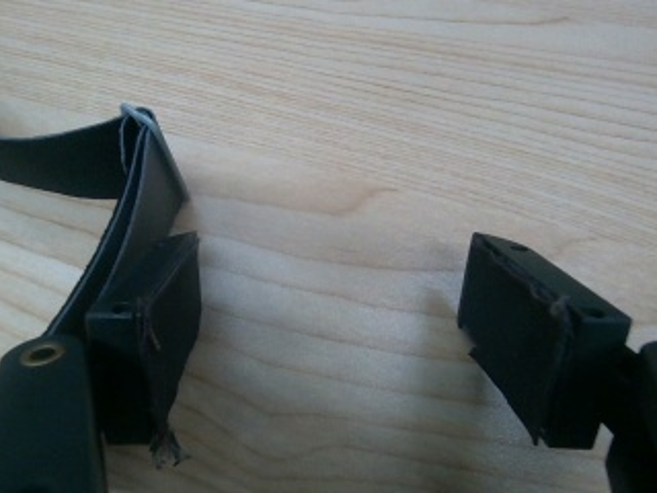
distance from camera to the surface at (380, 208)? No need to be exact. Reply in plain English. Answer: The estimated depth of the surface at (380, 208) from the camera is 0.13 m.
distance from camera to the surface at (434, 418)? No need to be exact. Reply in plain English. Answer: The estimated depth of the surface at (434, 418) from the camera is 0.10 m.
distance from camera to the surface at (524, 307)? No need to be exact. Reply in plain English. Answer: The estimated depth of the surface at (524, 307) from the camera is 0.08 m.
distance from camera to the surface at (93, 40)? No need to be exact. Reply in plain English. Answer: The estimated depth of the surface at (93, 40) from the camera is 0.15 m.
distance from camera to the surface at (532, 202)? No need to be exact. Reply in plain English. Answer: The estimated depth of the surface at (532, 202) from the camera is 0.13 m.
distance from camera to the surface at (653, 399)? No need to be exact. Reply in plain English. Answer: The estimated depth of the surface at (653, 399) from the camera is 0.06 m.
